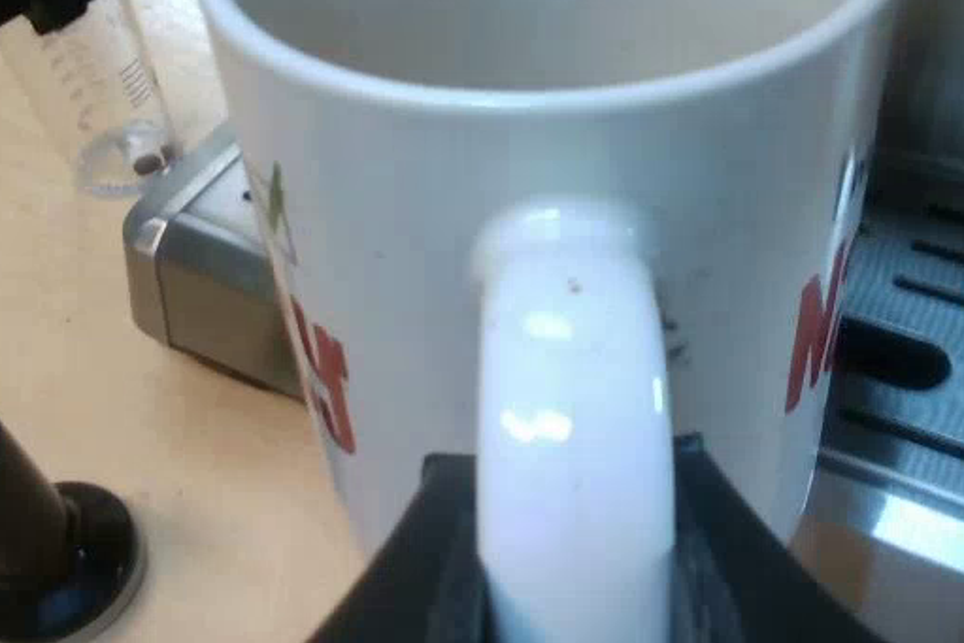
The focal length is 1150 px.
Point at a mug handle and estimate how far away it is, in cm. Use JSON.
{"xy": [576, 478], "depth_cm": 9.1}
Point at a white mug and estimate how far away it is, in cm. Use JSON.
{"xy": [548, 53], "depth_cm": 18.7}
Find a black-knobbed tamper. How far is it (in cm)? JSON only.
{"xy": [51, 560], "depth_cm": 31.4}
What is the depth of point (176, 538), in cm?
34.1
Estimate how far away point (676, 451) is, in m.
0.103
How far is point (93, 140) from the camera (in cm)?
42.2
